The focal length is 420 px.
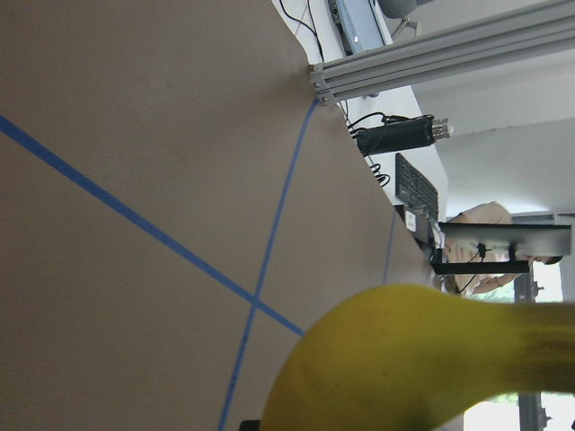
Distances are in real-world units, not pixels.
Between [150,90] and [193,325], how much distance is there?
0.242 m

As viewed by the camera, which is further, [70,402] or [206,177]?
[206,177]

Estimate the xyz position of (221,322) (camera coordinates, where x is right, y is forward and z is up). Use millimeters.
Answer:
(-74, 468, -119)

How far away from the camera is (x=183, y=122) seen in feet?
1.458

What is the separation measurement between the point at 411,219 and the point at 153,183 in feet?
2.966

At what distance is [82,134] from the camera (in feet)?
1.148

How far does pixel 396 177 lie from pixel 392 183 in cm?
4.5

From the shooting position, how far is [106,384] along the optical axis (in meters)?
0.351

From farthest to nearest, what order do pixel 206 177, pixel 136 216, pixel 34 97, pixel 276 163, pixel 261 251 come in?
pixel 276 163
pixel 261 251
pixel 206 177
pixel 136 216
pixel 34 97

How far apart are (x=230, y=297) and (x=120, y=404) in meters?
0.161

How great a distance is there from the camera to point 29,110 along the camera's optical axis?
0.316 meters

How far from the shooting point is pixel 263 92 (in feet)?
1.855

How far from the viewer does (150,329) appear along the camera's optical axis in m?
0.391

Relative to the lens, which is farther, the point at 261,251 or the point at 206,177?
the point at 261,251

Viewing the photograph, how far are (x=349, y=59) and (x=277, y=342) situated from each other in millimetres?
436

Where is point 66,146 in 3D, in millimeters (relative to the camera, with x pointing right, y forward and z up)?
(-180, 338, 57)

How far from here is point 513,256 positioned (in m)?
1.336

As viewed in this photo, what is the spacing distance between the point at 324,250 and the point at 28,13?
487mm

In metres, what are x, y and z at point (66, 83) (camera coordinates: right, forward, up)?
(-0.181, 0.342, 0.111)

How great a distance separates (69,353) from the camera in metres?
0.328

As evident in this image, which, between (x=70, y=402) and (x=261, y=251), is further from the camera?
(x=261, y=251)

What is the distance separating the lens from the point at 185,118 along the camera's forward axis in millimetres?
446

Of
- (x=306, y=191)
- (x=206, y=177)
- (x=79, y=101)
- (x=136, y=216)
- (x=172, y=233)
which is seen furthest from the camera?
(x=306, y=191)
